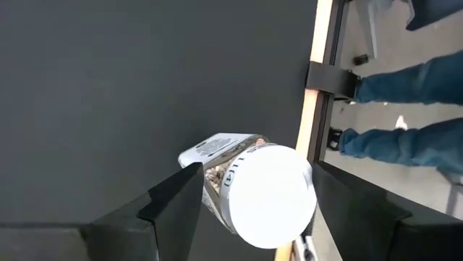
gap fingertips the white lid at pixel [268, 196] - 2 cm
